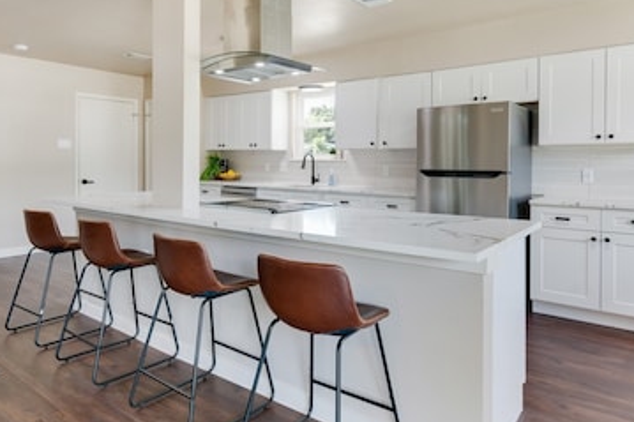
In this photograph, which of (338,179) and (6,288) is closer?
(6,288)

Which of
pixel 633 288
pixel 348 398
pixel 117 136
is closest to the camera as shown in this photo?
pixel 348 398

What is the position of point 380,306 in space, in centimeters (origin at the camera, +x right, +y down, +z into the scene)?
(27, 40, 209)

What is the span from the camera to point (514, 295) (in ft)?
7.42

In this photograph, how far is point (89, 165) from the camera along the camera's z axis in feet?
20.5

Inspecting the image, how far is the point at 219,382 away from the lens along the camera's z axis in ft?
8.94

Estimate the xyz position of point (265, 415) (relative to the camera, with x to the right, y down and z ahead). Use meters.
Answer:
(-0.26, 0.99, 2.39)

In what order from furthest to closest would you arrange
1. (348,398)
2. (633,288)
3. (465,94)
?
(465,94)
(633,288)
(348,398)

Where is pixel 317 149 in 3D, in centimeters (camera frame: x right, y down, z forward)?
(-1, -80, 584)

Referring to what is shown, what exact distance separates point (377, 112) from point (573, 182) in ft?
6.21

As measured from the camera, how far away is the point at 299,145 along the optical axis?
6.00m

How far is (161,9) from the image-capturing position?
291 cm

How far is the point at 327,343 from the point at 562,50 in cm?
316

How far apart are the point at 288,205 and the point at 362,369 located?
3.71ft

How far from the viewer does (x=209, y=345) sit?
283 centimetres

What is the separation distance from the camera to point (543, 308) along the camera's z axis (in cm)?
402

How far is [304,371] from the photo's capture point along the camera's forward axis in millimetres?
2399

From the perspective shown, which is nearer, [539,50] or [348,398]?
[348,398]

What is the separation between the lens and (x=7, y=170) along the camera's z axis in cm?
542

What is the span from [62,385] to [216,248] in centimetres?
113

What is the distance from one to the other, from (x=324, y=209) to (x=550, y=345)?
6.00ft

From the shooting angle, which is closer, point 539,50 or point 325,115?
point 539,50

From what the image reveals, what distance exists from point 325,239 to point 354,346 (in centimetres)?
57
